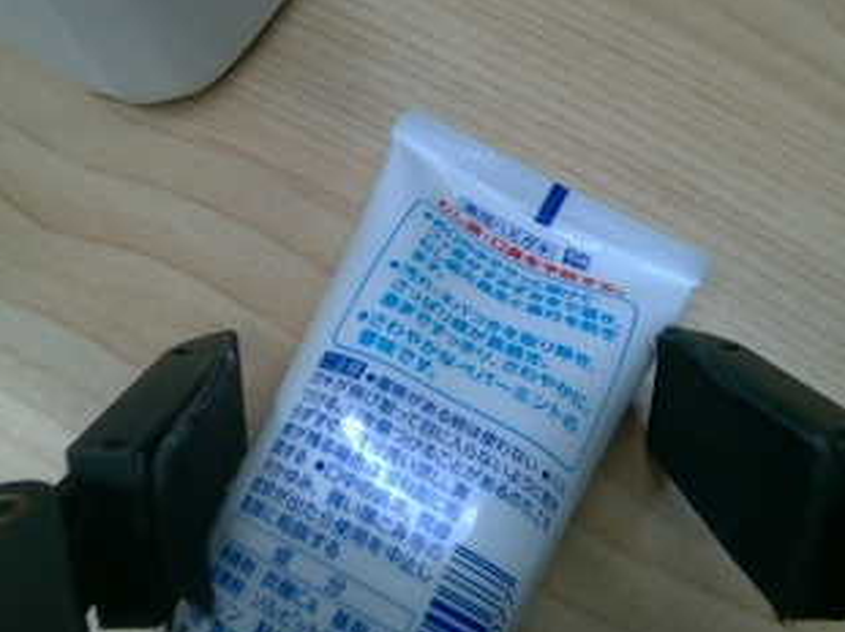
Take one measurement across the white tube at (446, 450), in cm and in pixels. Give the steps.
Physical size ≈ 4.8 cm
Edges: (286, 377), (573, 508)
Apparent size = √((573 − 286)² + (508 − 377)²) = 315 px
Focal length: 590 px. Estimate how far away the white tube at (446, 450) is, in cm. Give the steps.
Distance from the camera = focal length × physical size ÷ apparent size = 590 × 4.8 ÷ 315 = 9.0 cm
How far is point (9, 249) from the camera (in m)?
0.114
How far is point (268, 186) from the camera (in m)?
0.118
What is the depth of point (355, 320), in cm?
9.1
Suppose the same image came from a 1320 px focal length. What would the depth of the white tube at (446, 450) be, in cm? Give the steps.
Distance from the camera = focal length × physical size ÷ apparent size = 1320 × 4.8 ÷ 315 = 20.1 cm
